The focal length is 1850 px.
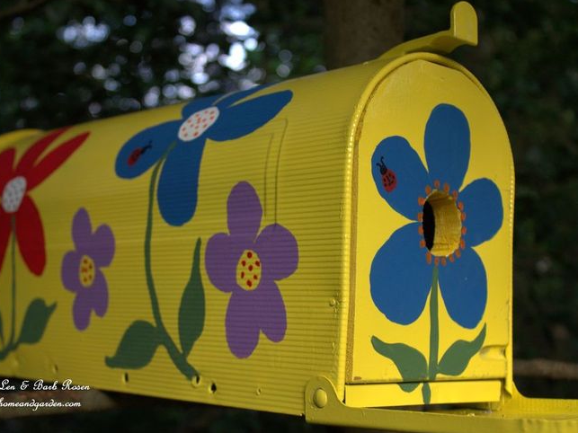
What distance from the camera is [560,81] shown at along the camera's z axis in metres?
8.25

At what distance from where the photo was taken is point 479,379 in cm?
507

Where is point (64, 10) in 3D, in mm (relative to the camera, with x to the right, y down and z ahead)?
(-890, -817, 7325)

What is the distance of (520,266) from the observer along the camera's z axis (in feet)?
30.2

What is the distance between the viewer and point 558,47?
26.5 ft

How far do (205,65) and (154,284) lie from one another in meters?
3.41

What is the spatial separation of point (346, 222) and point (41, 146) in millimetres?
2441

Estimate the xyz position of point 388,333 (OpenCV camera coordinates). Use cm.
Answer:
(24, 29, 453)

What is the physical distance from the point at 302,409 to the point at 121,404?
3.95ft

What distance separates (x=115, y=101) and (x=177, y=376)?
3.66 meters

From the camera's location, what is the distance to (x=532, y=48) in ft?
27.9

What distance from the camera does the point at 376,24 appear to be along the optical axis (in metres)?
6.37

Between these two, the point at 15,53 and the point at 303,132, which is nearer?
the point at 303,132

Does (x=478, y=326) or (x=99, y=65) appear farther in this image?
(x=99, y=65)

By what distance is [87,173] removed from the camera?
231 inches

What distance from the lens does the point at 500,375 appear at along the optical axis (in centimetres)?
516

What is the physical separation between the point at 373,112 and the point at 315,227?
32cm

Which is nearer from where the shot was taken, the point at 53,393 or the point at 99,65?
the point at 53,393

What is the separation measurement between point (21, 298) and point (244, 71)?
11.8ft

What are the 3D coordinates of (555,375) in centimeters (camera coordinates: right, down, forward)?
(89, 53, 618)

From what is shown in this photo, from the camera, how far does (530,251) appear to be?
849 centimetres
